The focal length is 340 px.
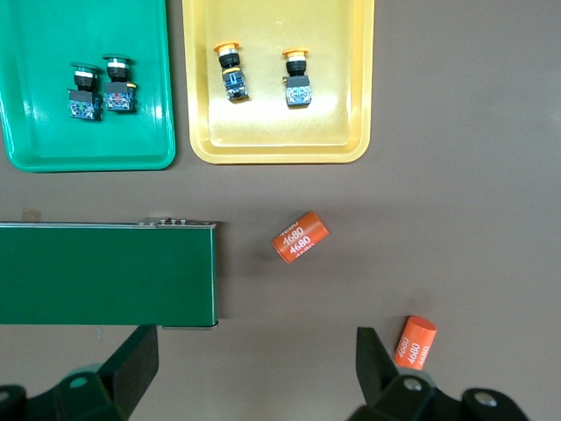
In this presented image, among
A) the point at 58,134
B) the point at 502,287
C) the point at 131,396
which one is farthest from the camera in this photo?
the point at 502,287

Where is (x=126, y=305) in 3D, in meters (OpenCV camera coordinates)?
(-0.229, 0.138, 0.495)

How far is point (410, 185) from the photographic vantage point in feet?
1.748

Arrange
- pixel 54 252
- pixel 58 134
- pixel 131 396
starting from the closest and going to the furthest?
pixel 131 396, pixel 54 252, pixel 58 134

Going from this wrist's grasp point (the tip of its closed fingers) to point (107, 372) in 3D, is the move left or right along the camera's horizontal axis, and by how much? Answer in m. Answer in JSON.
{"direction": "left", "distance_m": 0.049}

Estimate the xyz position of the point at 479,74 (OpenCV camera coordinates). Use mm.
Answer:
(294, -205, 504)

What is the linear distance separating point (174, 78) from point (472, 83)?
0.446 m

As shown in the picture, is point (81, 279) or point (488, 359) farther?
point (488, 359)

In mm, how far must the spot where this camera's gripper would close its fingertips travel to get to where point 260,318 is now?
428

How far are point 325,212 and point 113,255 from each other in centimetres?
32.2

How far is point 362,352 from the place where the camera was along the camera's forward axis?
0.135 metres

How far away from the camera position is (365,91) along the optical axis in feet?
1.595

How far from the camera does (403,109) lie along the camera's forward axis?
51.2 centimetres

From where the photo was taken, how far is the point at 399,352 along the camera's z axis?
1.850ft

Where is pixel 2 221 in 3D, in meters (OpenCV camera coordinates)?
(-0.451, 0.015, 0.540)

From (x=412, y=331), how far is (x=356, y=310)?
0.094 meters

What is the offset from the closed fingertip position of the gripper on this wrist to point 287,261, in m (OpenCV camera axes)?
(0.017, 0.017, 0.361)

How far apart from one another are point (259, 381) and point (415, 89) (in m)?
0.546

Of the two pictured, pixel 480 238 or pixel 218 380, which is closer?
pixel 480 238

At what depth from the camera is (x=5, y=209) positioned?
1.771 ft

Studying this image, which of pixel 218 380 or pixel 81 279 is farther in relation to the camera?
pixel 218 380

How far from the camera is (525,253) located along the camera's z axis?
55.3cm

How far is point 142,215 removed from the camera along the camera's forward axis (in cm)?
54.2

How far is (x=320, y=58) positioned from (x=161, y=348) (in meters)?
0.540

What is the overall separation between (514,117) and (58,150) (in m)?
0.707

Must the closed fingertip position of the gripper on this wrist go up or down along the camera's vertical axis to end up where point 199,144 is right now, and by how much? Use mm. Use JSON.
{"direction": "up", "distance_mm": 159}

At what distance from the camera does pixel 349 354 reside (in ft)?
1.922
